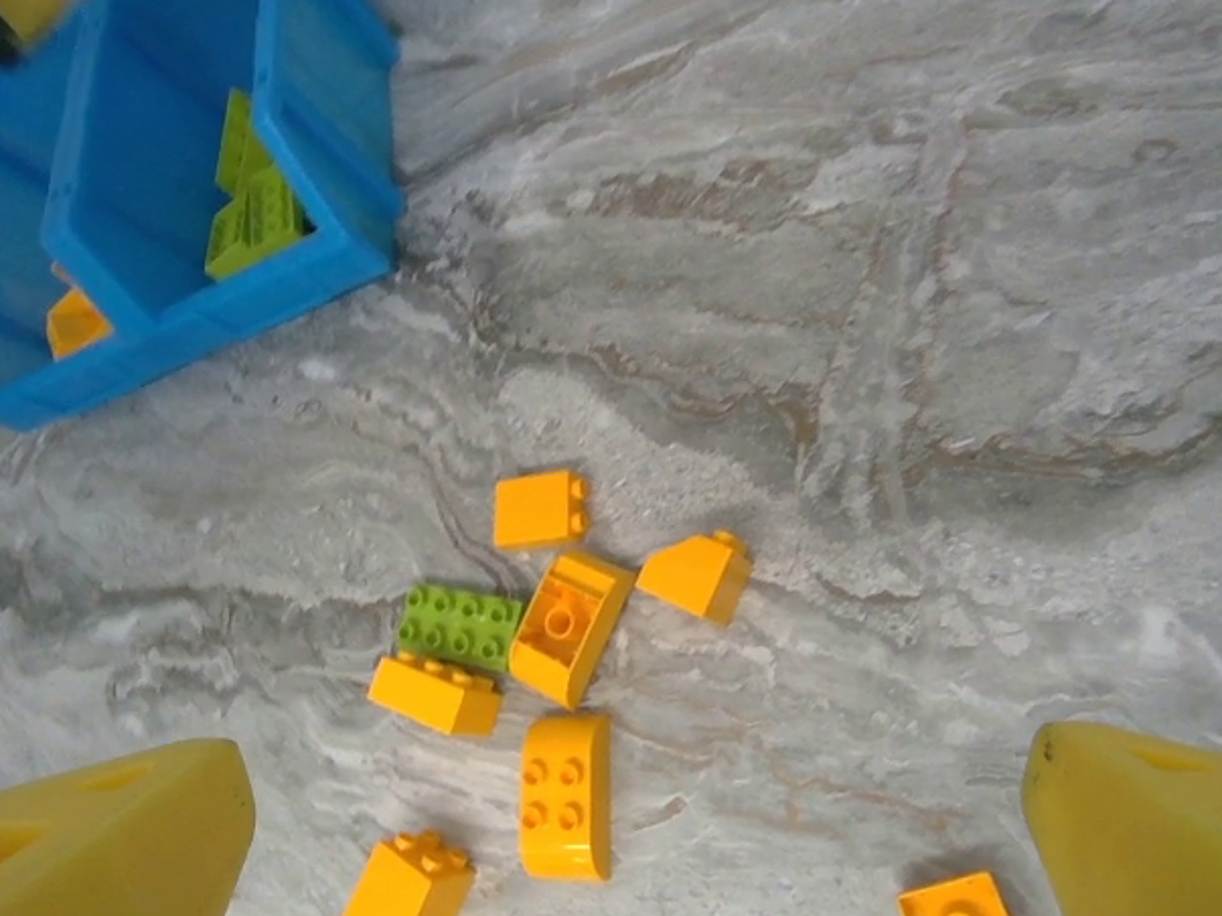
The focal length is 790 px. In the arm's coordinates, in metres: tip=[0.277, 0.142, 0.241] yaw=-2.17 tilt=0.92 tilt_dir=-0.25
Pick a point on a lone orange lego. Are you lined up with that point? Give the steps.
Lone orange lego: at (959, 914)
Going straight down, the gripper lands at: (895, 788)
Error right in the image: about 0.016 m
Error up in the image: about -0.039 m
Image right, in the arm's axes = (cos(yaw), sin(yaw)) = (cos(-2.17), sin(-2.17)) = (-0.564, -0.826)
Image up, in the arm's axes = (-sin(yaw), cos(yaw)) = (0.826, -0.564)
Move = error right * image right + error up * image up = 0.016 * (-0.564, -0.826) + (-0.039) * (0.826, -0.564) = (-0.041, 0.009) m
Goal = tip + move = (0.277, 0.142) + (-0.041, 0.009) = (0.236, 0.151) m
Distance to move = sqrt((-0.041)^2 + 0.009^2) = 0.042 m
Lined up (within 0.02 m)? 0.042 >= 0.02, so no
